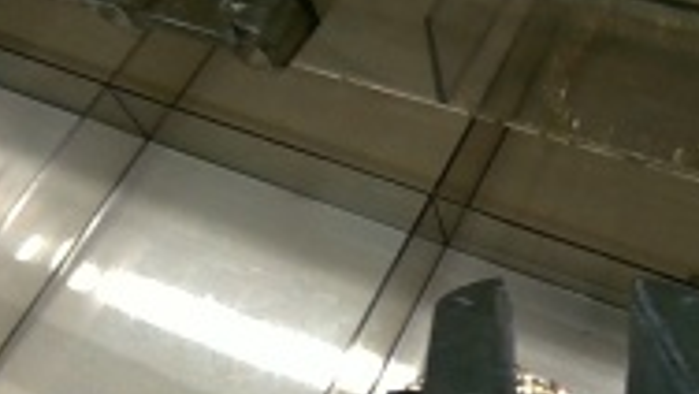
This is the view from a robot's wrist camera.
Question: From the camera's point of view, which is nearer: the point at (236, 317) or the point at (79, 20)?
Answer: The point at (236, 317)

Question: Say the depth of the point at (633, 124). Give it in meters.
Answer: 0.109 meters

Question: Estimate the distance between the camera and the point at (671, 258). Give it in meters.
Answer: 0.143 meters

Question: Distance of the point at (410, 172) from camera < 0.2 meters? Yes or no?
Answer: Yes

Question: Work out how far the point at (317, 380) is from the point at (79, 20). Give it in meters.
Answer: 0.102 meters

